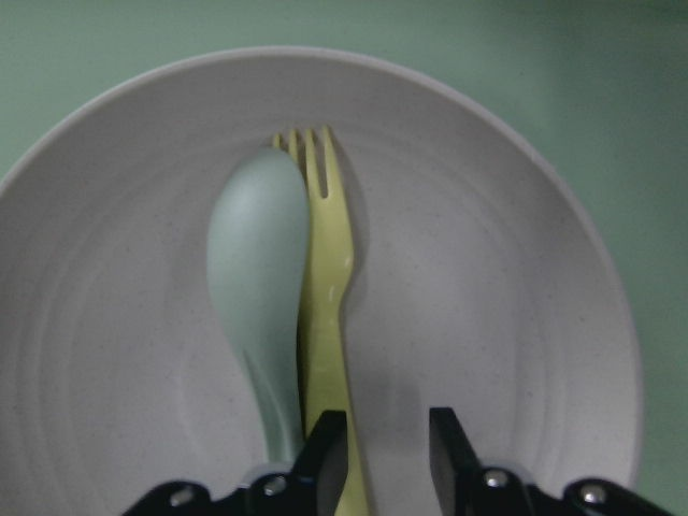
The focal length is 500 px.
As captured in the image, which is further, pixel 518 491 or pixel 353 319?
pixel 353 319

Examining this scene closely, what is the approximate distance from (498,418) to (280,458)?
78mm

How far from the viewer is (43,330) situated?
0.534 feet

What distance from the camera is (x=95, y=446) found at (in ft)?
0.55

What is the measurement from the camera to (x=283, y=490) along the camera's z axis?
11.1 centimetres

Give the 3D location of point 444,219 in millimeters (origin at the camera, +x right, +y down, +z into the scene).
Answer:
(32, -13, 163)

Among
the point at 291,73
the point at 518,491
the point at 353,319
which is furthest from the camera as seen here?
the point at 353,319

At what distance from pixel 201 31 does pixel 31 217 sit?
0.269ft

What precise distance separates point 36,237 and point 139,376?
55 millimetres

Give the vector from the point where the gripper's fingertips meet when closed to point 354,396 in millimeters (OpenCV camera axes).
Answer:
(-9, -12, 8)

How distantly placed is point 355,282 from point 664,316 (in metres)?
0.11

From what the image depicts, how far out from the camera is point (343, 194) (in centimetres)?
16.2

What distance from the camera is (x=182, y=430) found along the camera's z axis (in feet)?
0.55

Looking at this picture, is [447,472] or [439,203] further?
[439,203]

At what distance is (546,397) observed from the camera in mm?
163

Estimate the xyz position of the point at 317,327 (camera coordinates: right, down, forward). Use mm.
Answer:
(-9, 22, 160)

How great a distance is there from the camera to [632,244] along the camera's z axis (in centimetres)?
16.9

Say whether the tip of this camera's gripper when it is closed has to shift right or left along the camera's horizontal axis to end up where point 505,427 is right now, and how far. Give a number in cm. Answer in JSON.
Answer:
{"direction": "right", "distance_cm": 4.1}

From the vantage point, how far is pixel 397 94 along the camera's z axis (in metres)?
0.15

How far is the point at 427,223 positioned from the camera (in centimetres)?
16.4

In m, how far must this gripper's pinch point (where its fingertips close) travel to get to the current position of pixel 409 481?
0.02

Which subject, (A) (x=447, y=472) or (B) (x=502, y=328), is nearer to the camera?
(A) (x=447, y=472)

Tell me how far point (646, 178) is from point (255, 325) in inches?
5.48

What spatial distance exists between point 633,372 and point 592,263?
37 mm

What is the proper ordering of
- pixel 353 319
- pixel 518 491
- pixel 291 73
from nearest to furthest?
pixel 518 491 → pixel 291 73 → pixel 353 319

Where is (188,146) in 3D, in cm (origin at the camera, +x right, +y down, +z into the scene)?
(-5.0, -3.6, 15.9)
